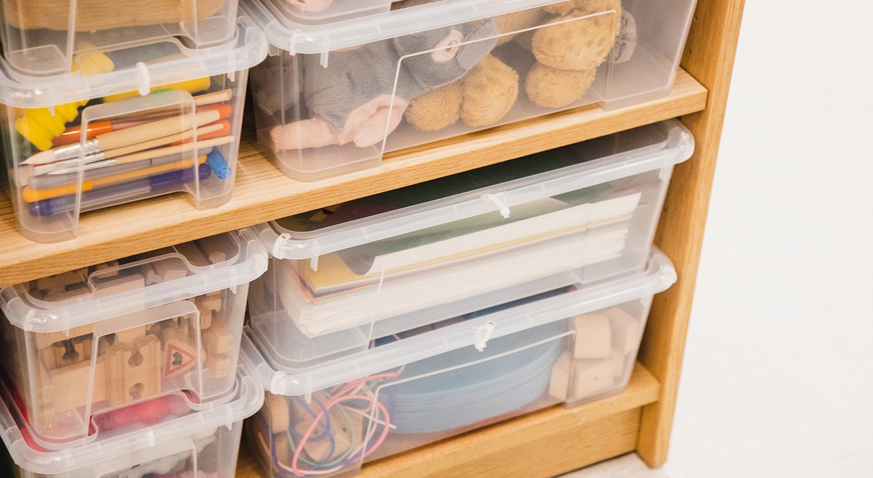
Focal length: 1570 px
Q: Give me the depth of the plastic bin lid at (460, 332). I need it in metres.
A: around 1.4 meters
Q: Where along the depth axis is the gray plush toy, counting from the camera, in metres?
A: around 1.2 meters
Q: Compute the depth of the orange marker at (114, 127) in camera coordinates. I need it in metres.
A: around 1.1 meters
